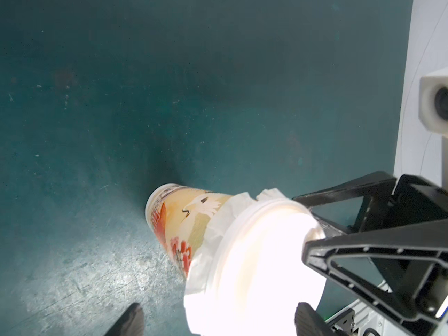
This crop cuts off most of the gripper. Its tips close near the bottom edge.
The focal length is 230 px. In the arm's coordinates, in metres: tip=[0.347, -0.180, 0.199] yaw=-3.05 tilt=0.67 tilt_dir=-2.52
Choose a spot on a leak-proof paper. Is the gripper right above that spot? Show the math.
Leak-proof paper: at (200, 271)
Spot straight below the gripper: (186, 285)
Error right in the picture ≈ 0.008 m
Error up in the picture ≈ 0.005 m
Picture right, in the arm's axes = (cos(yaw), sin(yaw)) = (cos(-3.05), sin(-3.05)) = (-0.996, -0.091)
Picture up, in the arm's axes = (-sin(yaw), cos(yaw)) = (0.091, -0.996)
Move = error right * picture right + error up * picture up = 0.008 * (-0.996, -0.091) + 0.005 * (0.091, -0.996) = (-0.008, -0.006) m
Target = tip + move = (0.347, -0.180) + (-0.008, -0.006) = (0.339, -0.186) m
Length of the move = sqrt((-0.008)^2 + (-0.006)^2) = 0.010 m
Lined up (within 0.02 m)? 0.010 < 0.02, so yes
